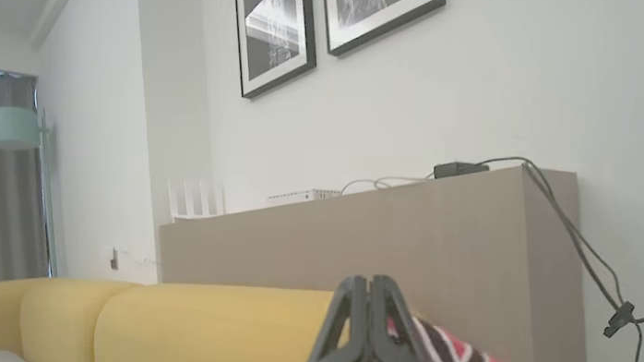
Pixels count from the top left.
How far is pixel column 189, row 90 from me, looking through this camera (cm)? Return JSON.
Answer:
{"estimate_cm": 206.3}
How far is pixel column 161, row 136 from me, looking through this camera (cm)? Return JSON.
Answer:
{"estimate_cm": 194.8}
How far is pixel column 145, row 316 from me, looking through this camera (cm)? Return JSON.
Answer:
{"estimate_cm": 115.8}
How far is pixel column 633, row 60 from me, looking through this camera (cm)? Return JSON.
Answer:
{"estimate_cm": 82.0}
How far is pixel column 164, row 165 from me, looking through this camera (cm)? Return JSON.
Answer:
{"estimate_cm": 193.0}
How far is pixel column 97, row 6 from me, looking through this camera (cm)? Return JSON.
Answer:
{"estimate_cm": 239.1}
